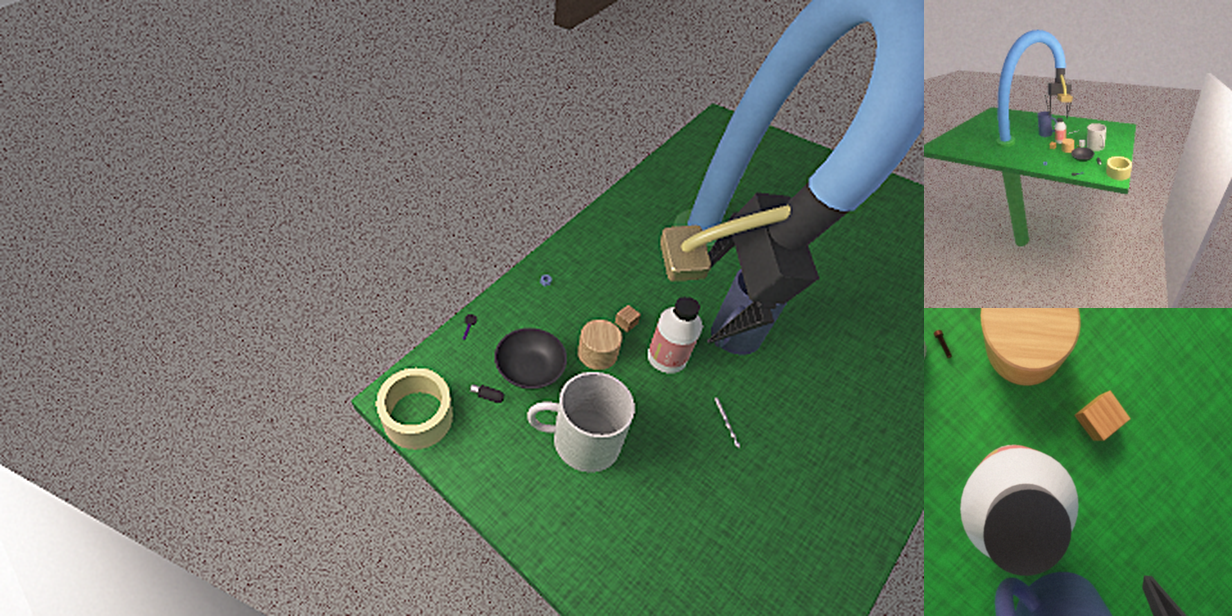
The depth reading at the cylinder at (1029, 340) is 16.1 centimetres.
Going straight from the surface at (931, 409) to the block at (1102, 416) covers 11.9 centimetres.
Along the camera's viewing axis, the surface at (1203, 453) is 25.0 centimetres out.
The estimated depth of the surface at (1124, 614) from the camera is 24.4 centimetres.
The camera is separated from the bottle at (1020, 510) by 9.6 centimetres.
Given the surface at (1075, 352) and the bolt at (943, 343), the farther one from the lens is the surface at (1075, 352).
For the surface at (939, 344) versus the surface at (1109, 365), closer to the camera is the surface at (939, 344).
